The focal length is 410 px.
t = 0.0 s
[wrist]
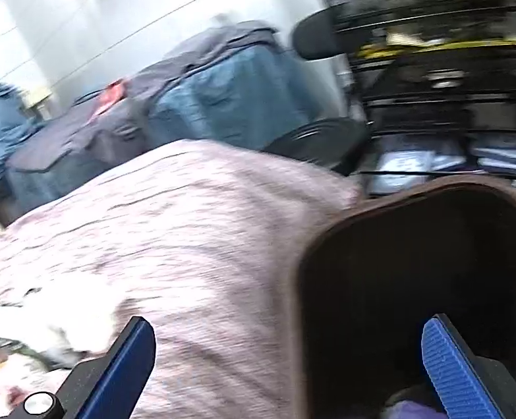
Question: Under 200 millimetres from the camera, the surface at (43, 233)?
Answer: no

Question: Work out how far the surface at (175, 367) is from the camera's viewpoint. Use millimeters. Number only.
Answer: 223

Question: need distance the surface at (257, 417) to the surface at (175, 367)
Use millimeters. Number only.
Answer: 60

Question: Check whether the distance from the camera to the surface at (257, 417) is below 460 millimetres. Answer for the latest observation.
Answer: yes

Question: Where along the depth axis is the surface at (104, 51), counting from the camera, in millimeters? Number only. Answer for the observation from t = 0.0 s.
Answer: 2001

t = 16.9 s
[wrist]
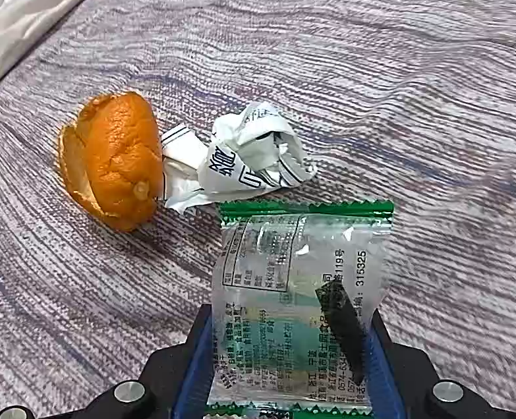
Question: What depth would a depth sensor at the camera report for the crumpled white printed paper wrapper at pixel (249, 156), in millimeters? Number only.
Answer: 168

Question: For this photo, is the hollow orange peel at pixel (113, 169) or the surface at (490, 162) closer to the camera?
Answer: surface at (490, 162)

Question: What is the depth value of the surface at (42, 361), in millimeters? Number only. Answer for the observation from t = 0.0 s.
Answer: 276

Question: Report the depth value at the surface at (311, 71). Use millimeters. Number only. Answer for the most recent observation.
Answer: 203

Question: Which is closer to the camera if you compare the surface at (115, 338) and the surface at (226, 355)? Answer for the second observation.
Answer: surface at (226, 355)

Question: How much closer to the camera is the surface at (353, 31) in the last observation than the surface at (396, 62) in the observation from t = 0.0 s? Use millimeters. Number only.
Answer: 388

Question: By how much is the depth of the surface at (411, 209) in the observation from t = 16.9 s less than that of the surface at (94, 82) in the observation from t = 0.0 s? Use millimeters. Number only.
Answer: 2124

